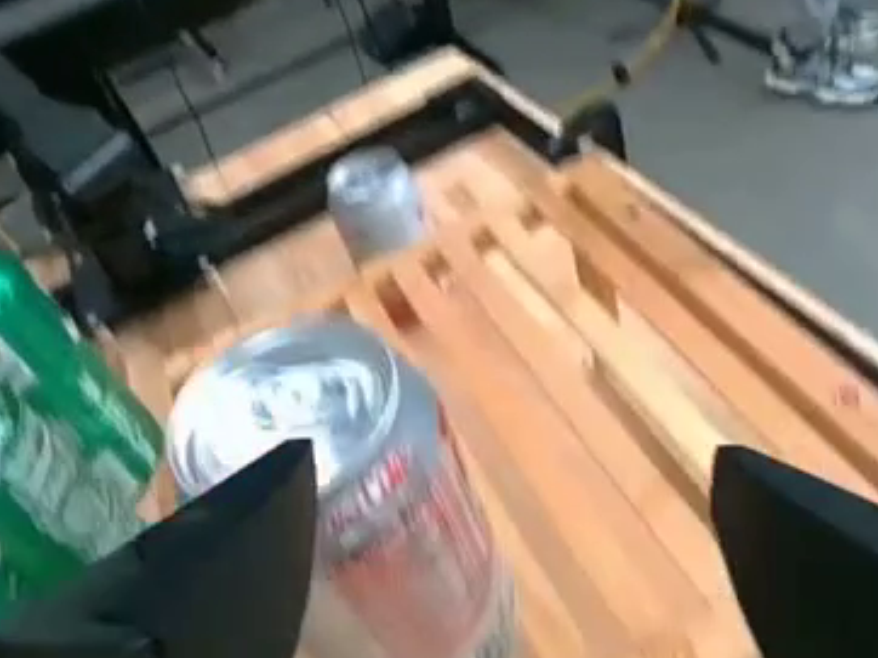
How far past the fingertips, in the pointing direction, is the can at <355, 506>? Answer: Around 4.6cm
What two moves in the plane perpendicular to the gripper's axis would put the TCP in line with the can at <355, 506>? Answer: 3.3cm left, then 3.6cm down
